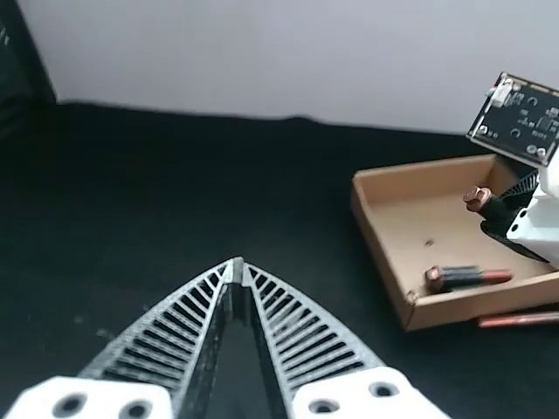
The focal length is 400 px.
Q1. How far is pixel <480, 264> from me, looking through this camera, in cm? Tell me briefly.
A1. The depth of pixel <480, 264> is 34.9 cm.

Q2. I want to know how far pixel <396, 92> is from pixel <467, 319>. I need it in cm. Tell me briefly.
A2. The distance of pixel <396, 92> from pixel <467, 319> is about 28.6 cm.

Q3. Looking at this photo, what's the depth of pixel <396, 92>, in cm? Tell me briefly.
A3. In this image, the depth of pixel <396, 92> is roughly 48.9 cm.

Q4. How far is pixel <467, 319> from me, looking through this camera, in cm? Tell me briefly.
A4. The distance between the lens and pixel <467, 319> is 31.9 cm.

